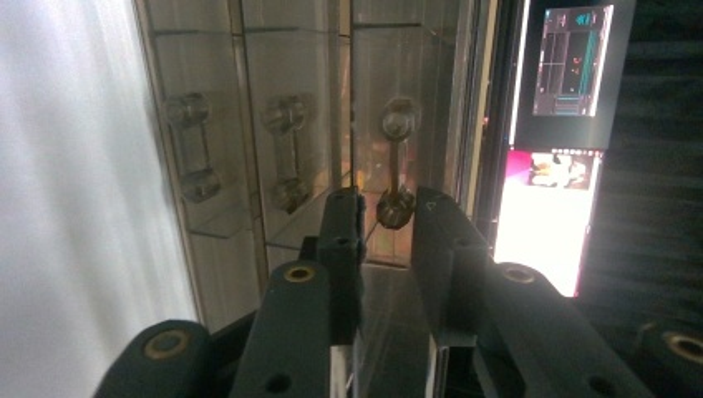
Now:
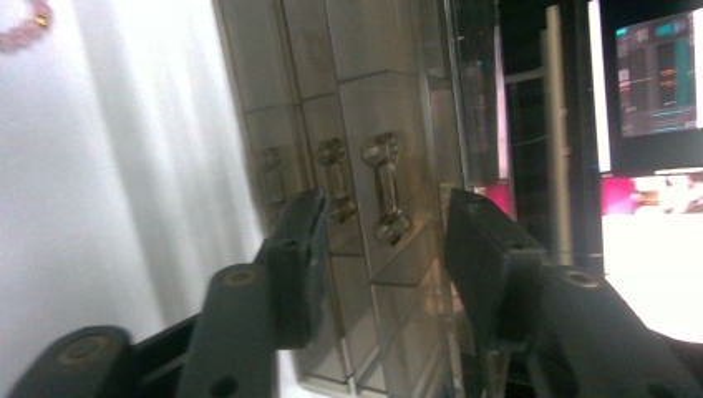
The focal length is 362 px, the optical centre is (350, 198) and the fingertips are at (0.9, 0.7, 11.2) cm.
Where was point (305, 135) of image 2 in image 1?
[246, 80]
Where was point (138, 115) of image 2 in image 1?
out of view
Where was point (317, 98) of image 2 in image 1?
[270, 31]
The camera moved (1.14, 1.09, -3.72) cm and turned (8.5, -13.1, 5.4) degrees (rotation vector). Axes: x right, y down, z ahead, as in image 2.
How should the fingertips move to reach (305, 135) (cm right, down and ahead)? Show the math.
Match in image 1: (246, 80)
Lens distortion: small
Without the rotation = (246, 80) rotated by (-8.5, 13.1, -5.4) degrees = (326, 146)
Shift in x = 326 - 305 = 21 px
Pixels from centre = 326 - 350 = -24 px
Depth = (focal length * move right - pixels from centre * move ahead) / shift = (362 * 1.14 - (-24) * (-3.72)) / 21 = (412.68 - 89.28) / 21 = 323.4 / 21 = 15.4 cm
Right of the camera = (x - centre x) * depth / focal length = (305 - 350) * 15.4 / 362 = -1.9 cm
Down from the camera = (y - centre y) * depth / focal length = (135 - 198) * 15.4 / 362 = -2.7 cm
From the fingertips = (right, down, depth) - fingertips = (-1.9, -2.7, 15.4) - (0.9, 0.7, 11.2) = (-2.8, -3.4, 4.2) cm
Between the fingers? no
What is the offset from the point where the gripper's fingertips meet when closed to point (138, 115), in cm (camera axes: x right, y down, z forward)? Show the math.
Match in image 1: out of view, so can't triangulate
Depth by eye ≈ 13.5 cm
Right of the camera = (x - centre x) * depth / focal length = (138 - 350) * 13.5 / 362 = -7.9 cm
Down from the camera = (y - centre y) * depth / focal length = (115 - 198) * 13.5 / 362 = -3.1 cm
From the fingertips = (right, down, depth) - fingertips = (-7.9, -3.1, 13.5) - (0.9, 0.7, 11.2) = (-8.8, -3.8, 2.3) cm
Between the fingers? no
